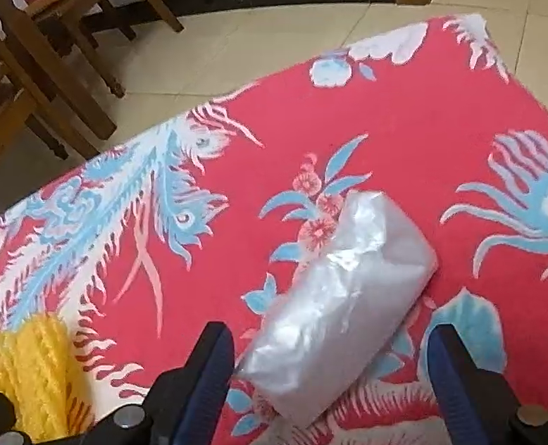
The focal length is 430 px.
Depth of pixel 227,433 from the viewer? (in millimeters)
137 millimeters
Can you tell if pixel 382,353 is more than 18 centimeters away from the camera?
no
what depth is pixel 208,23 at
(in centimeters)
159.0 centimeters
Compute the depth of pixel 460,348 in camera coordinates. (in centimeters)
9.7 centimeters
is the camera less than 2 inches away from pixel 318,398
no
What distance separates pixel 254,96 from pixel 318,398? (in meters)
0.170 meters
